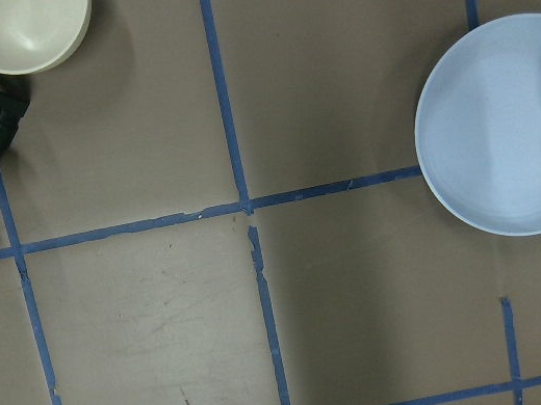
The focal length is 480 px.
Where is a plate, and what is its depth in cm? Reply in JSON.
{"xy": [494, 163], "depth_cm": 46.8}
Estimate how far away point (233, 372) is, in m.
0.51
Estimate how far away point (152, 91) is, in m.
0.47
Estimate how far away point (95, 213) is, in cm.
49.0
